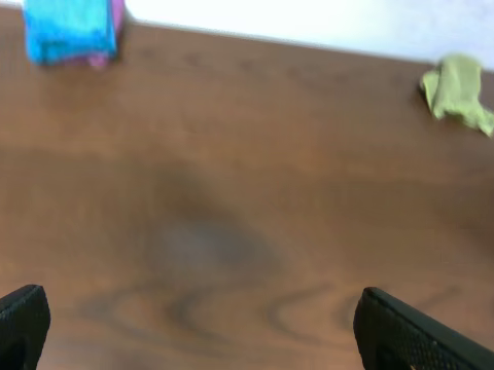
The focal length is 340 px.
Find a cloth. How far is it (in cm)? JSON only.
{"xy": [451, 82], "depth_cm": 66.6}
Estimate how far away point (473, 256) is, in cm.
50.1
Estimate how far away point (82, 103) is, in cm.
54.1
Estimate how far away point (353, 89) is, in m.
0.68
